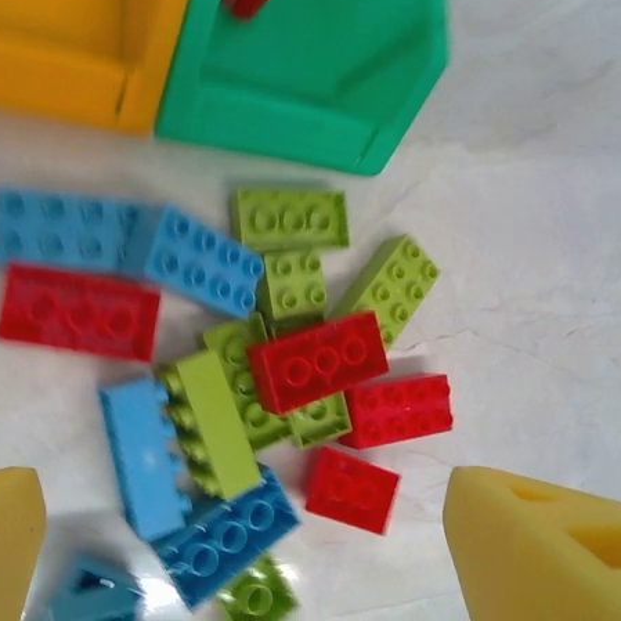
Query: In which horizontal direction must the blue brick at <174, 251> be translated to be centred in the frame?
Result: Right
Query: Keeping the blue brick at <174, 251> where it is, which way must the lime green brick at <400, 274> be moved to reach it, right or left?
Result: Left
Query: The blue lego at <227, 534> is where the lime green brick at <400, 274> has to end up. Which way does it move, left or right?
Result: Left
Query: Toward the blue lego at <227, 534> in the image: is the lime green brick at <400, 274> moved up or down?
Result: Down
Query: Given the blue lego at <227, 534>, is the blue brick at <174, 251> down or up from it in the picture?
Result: Up
